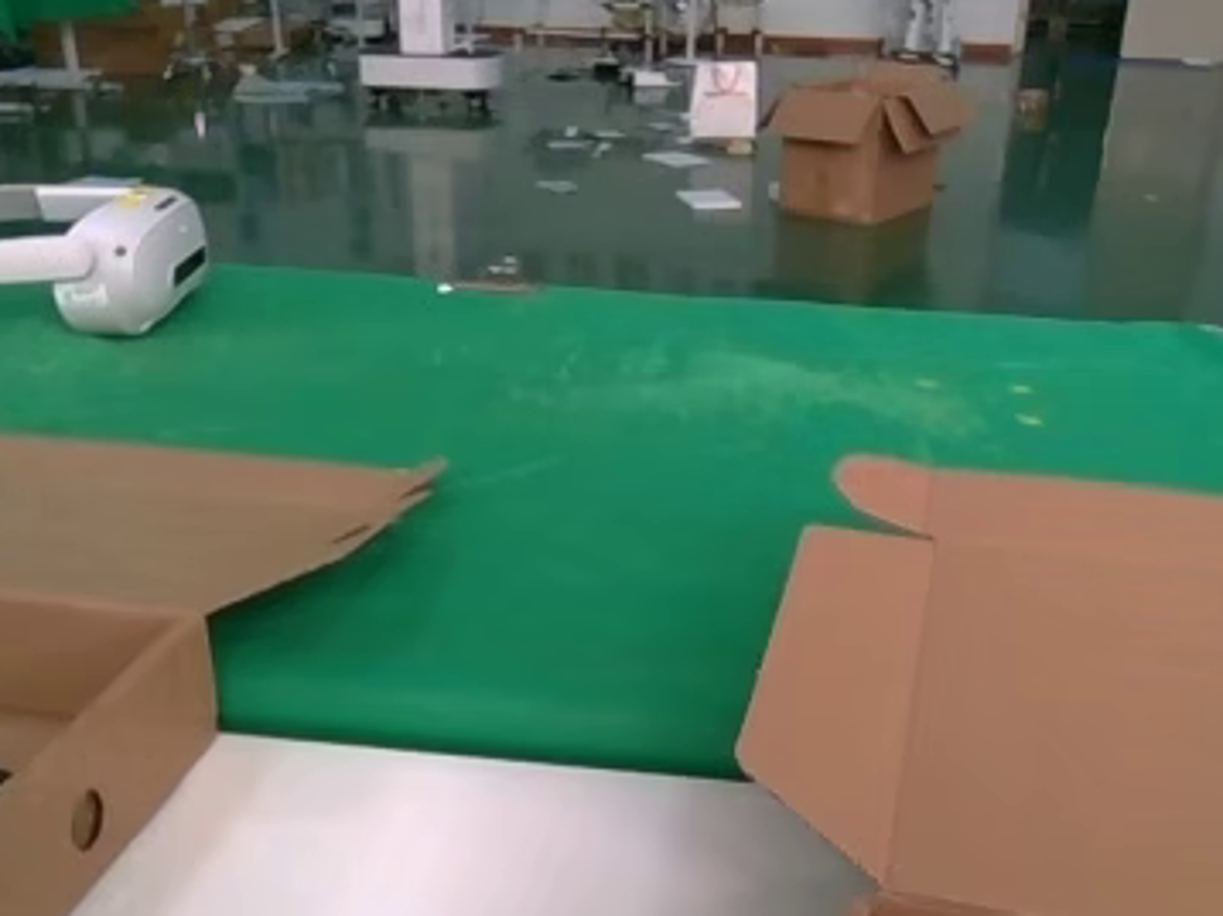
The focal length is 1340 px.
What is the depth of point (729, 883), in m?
0.43
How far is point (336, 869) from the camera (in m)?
0.43
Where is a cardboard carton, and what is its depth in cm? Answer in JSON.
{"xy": [866, 135], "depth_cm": 347.4}
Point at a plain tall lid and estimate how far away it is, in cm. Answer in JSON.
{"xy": [165, 528], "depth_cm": 58.3}
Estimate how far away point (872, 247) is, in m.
3.58
